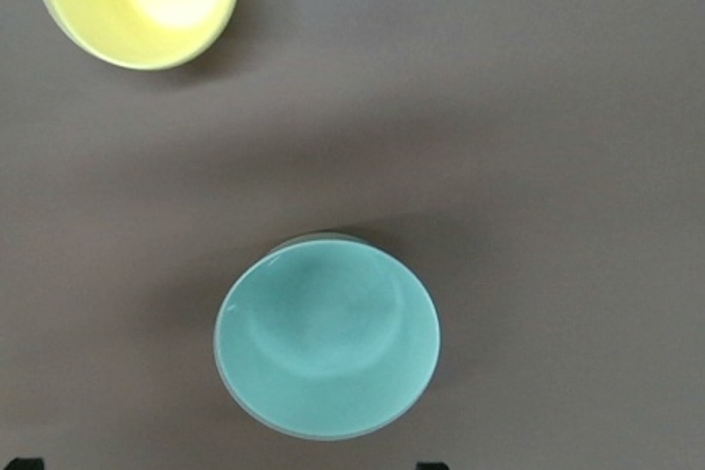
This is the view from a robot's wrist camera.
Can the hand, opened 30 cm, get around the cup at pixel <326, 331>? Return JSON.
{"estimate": true}
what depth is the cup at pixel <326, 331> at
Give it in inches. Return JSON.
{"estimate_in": 15.1}
